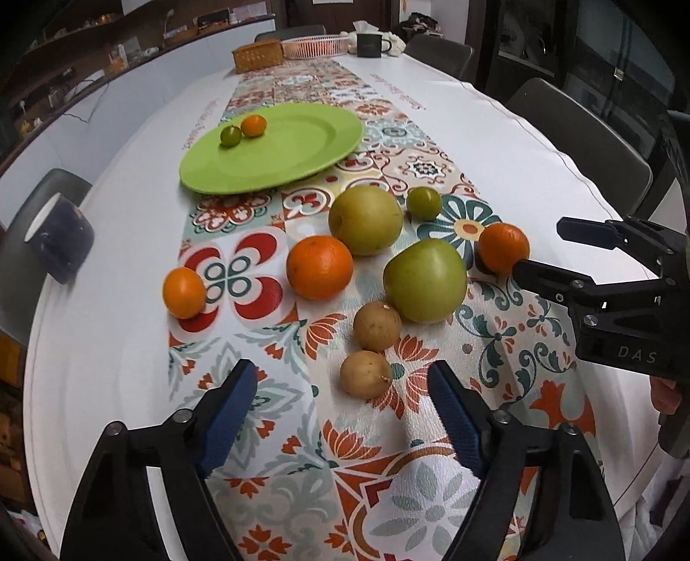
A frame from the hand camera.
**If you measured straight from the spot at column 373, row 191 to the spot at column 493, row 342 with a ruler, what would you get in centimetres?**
Roughly 12.6 centimeters in a straight line.

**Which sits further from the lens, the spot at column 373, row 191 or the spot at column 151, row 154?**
My answer is the spot at column 151, row 154.

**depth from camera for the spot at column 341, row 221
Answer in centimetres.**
16.2 centimeters.

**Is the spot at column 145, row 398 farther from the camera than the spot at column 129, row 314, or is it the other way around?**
The spot at column 129, row 314 is deeper.

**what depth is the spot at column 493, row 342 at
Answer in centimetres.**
Estimated at 15.3 centimeters.

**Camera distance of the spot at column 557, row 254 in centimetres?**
Looks like 18.9 centimeters.

